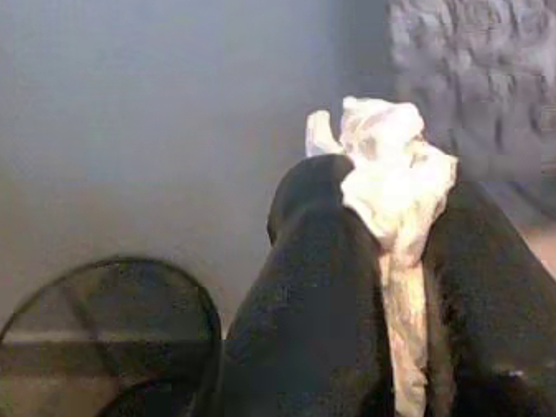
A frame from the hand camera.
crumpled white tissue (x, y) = <385, 172>
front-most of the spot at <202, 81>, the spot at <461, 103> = the spot at <461, 103>
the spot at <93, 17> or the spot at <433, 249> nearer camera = the spot at <433, 249>
